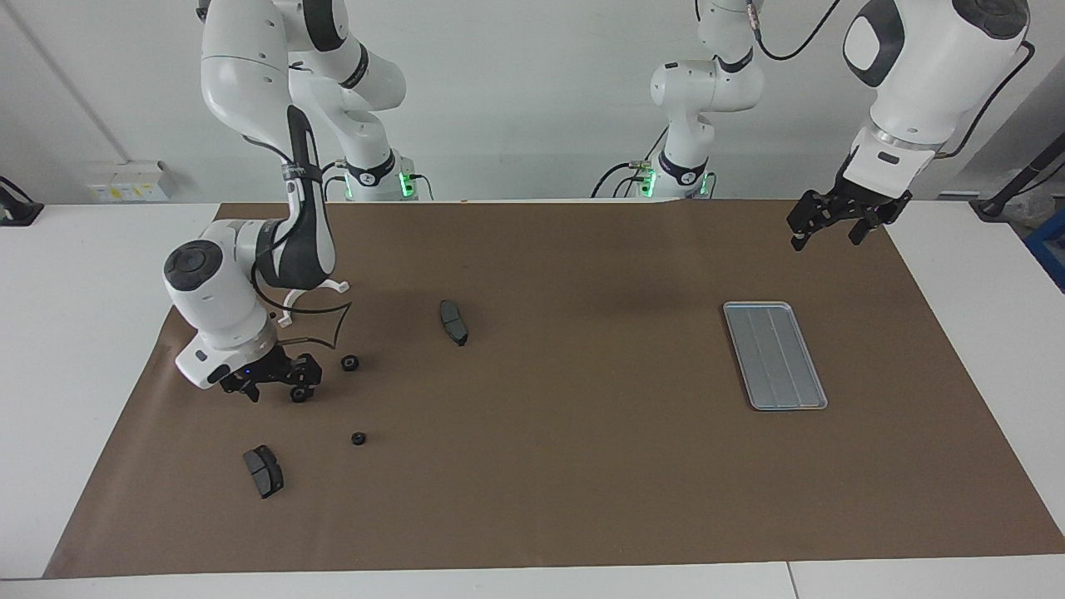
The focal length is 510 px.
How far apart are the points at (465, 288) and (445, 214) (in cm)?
23.3
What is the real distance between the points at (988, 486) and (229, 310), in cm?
122.3
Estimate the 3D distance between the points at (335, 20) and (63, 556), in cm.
91.7
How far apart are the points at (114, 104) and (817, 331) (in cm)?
215.6
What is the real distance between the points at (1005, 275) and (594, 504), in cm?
108.7
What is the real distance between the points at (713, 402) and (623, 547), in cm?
31.2
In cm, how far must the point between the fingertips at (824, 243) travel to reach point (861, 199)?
12.5
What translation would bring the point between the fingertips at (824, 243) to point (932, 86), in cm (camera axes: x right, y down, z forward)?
-2.9, -13.2, -24.3
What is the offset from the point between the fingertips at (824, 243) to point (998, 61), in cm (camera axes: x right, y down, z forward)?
1.1, -14.3, -27.2
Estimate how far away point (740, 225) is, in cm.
120.7
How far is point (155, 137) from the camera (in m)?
1.76
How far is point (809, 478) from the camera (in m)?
0.87
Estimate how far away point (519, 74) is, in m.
1.64
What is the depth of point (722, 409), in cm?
93.8
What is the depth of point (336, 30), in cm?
79.7
